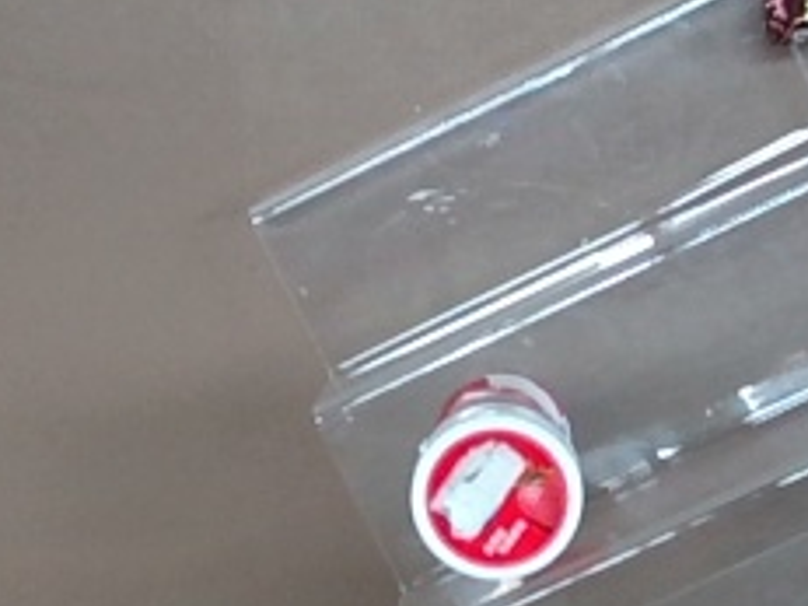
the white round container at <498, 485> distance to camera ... 40.3 centimeters
